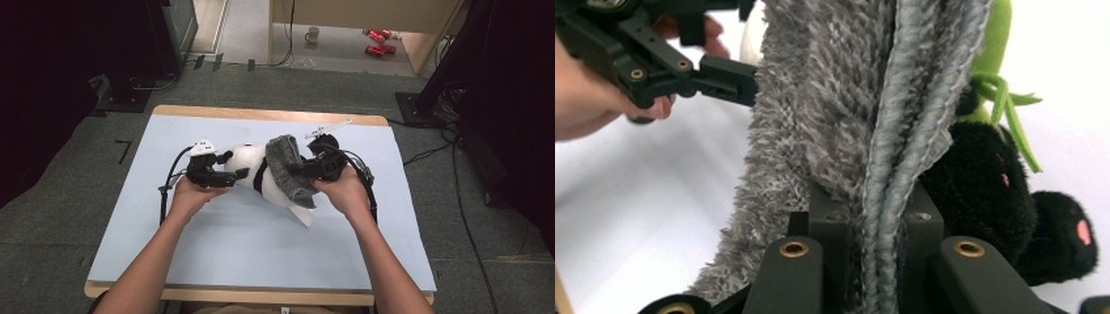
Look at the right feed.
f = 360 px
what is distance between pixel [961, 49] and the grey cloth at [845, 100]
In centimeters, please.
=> Around 2.8 centimeters, point to point.
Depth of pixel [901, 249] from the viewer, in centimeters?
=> 7.9 centimeters.
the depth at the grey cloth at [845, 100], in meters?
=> Its depth is about 0.088 meters.
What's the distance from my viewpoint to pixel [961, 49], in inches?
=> I'd say 3.0 inches.
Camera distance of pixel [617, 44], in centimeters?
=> 17.6 centimeters.
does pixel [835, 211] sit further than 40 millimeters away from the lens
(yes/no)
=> yes
